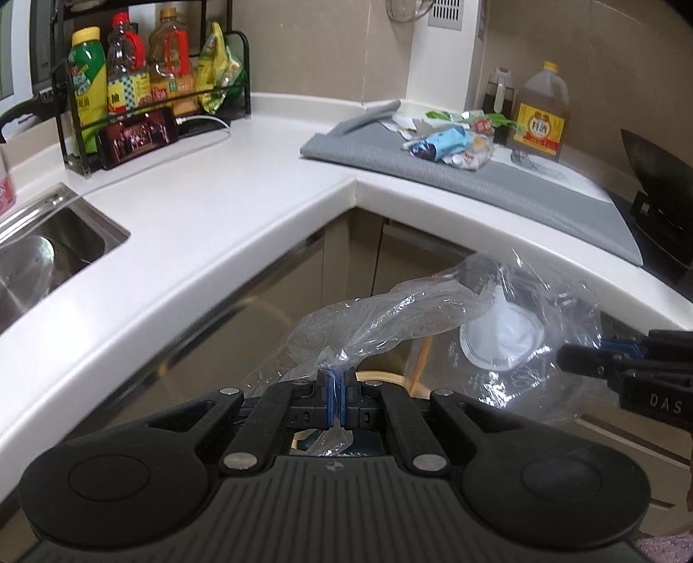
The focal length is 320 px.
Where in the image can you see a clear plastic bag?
[416, 312]

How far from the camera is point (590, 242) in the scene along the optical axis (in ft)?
1.034

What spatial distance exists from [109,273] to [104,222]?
0.117 m

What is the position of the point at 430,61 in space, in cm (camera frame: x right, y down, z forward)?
(21.6, -53.3, 59.5)

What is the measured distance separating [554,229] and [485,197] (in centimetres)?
10.0

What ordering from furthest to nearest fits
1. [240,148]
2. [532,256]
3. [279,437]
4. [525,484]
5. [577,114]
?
[577,114] → [240,148] → [532,256] → [279,437] → [525,484]

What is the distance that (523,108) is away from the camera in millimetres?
567

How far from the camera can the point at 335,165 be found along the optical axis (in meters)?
0.413

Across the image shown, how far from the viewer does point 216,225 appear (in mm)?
286

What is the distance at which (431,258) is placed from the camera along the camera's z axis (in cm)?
40.6

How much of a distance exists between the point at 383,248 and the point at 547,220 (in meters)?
0.227

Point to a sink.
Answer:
(39,256)

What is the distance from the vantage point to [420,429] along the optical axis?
0.070m

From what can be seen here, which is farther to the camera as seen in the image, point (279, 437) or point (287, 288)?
point (287, 288)

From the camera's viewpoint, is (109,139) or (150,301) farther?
(109,139)

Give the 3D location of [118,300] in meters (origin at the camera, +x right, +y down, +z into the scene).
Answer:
(-0.165, 0.009, 0.202)

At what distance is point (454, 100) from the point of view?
24.68 inches

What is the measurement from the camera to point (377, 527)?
0.041 m

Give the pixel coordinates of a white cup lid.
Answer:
(503, 338)

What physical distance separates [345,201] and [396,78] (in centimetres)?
44.6

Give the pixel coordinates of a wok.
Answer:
(654, 173)
